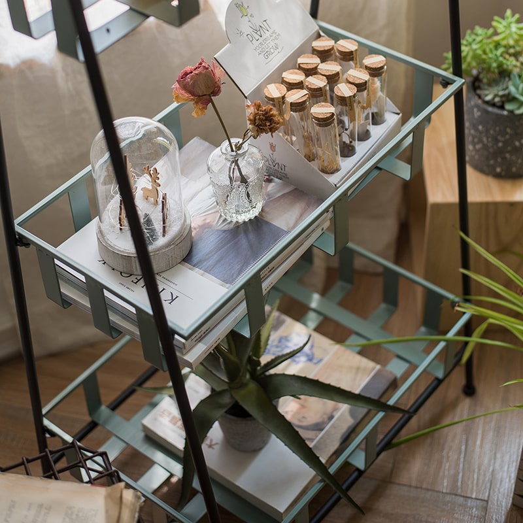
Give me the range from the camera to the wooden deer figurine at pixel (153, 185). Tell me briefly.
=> Approximately 119.5 centimeters.
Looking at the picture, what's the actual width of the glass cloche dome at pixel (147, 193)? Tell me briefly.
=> Close to 8.4 centimeters.
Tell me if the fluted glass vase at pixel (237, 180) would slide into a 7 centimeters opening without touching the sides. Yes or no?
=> Yes.
